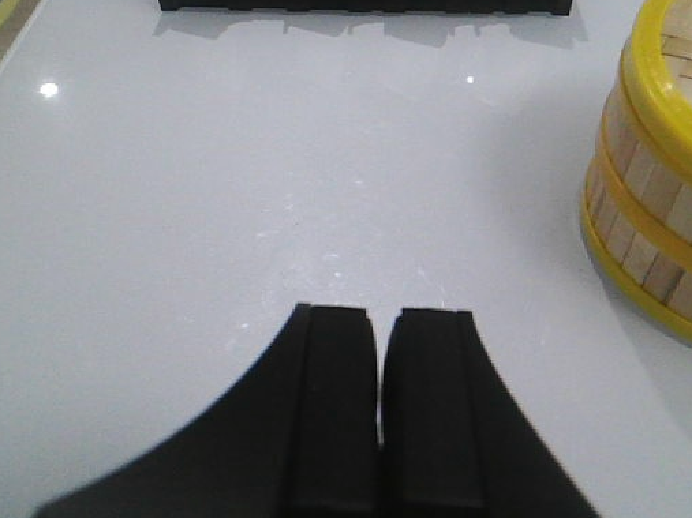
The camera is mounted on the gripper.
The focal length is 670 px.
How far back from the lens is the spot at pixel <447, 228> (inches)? 18.4
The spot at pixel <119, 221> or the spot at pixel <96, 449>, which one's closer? spot at pixel <96, 449>
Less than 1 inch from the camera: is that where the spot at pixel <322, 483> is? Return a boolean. false
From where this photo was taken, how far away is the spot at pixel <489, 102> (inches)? 21.8
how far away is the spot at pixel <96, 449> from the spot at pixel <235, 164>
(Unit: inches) 8.9
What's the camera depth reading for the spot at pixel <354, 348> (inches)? 4.1
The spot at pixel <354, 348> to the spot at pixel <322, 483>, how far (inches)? 1.1
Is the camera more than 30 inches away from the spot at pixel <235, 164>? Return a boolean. false
